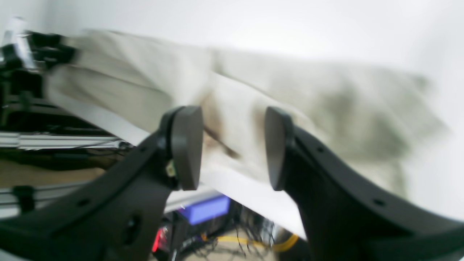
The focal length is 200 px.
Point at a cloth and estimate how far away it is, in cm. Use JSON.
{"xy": [356, 103], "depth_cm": 17.7}
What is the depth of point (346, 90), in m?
0.182
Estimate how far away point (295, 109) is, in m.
0.207
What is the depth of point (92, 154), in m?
1.072
